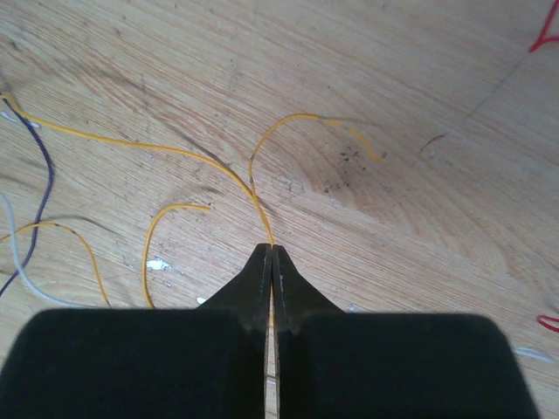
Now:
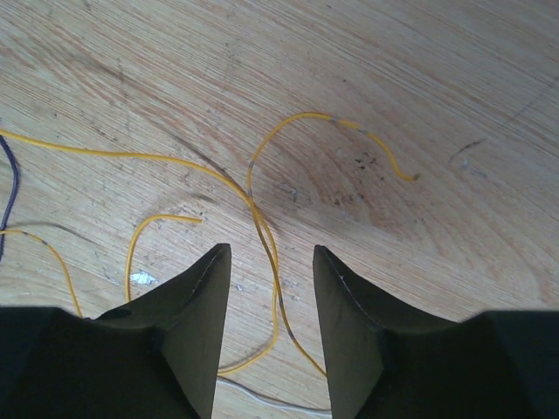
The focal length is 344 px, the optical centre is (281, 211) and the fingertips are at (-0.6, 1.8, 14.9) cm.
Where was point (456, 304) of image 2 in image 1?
[435, 280]
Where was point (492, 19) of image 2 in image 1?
[446, 35]
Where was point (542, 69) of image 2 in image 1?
[490, 74]
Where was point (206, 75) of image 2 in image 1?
[214, 85]
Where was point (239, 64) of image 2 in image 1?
[241, 75]
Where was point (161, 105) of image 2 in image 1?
[176, 111]
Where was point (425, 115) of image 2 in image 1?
[397, 114]
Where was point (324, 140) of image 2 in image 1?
[313, 137]
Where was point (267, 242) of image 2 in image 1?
[266, 228]
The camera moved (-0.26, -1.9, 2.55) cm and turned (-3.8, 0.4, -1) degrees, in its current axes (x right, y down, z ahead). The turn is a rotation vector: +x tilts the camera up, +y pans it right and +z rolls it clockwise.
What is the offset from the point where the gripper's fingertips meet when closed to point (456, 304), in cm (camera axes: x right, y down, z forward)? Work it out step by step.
Same point in image 1: (435, 280)
Lens distortion: small
Without the rotation = (435, 280) rotated by (3.8, -0.4, 1) degrees = (429, 259)
Shift in y = 259 - 304 = -45 px
Pixels from centre = 259 - 211 = 48 px
Depth = (focal length * move down - pixels from centre * move ahead) / shift = (344 * (-1.9) - 48 * 2.55) / (-45) = (-653.6 - 122.4) / (-45) = -776 / (-45) = 17.2 cm
Right of the camera = (x - centre x) * depth / focal length = (456 - 281) * 17.2 / 344 = 8.8 cm
Down from the camera = (y - centre y) * depth / focal length = (304 - 211) * 17.2 / 344 = 4.6 cm
Offset = (right, down, depth) - fingertips = (8.8, 4.6, 17.2) - (-0.6, 1.8, 14.9) = (9.4, 2.8, 2.3) cm
Would the fingertips close on that exact spot? no
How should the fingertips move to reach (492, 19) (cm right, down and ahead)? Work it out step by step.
Same point in image 1: (446, 35)
Lens distortion: small
Without the rotation = (446, 35) rotated by (3.8, -0.4, 1) degrees = (452, 9)
Shift in x = 452 - 492 = -40 px
Pixels from centre = 452 - 281 = 171 px
Depth = (focal length * move right - pixels from centre * move ahead) / shift = (344 * (-0.26) - 171 * 2.55) / (-40) = (-89.44 - 436.05) / (-40) = -525.49 / (-40) = 13.1 cm
Right of the camera = (x - centre x) * depth / focal length = (492 - 281) * 13.1 / 344 = 8.0 cm
Down from the camera = (y - centre y) * depth / focal length = (19 - 211) * 13.1 / 344 = -7.3 cm
Offset = (right, down, depth) - fingertips = (8.0, -7.3, 13.1) - (-0.6, 1.8, 14.9) = (8.6, -9.1, -1.8) cm
Would the fingertips close on that exact spot? no
